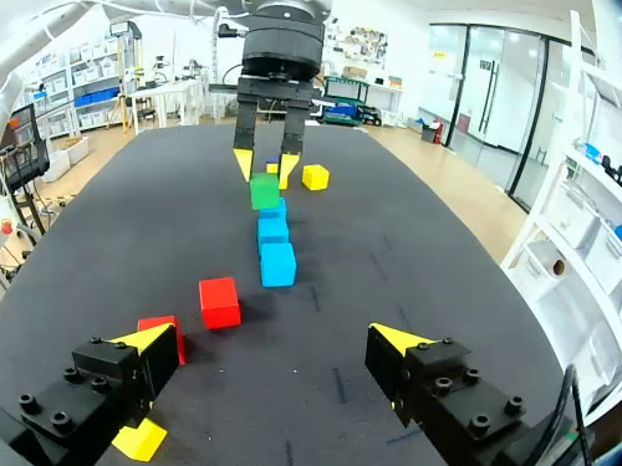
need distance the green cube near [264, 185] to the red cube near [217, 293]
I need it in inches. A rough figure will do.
5 in
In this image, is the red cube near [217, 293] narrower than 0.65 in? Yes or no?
no
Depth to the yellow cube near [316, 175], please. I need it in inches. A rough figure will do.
16 in
